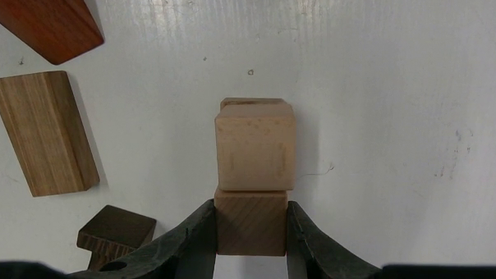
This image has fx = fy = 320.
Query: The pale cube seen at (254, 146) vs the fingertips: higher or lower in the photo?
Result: Higher.
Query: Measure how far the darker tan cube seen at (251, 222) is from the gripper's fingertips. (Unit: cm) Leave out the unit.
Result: 1.8
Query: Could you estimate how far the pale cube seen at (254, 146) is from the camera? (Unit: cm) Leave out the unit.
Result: 12.0
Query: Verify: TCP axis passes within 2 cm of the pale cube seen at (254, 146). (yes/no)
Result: No.
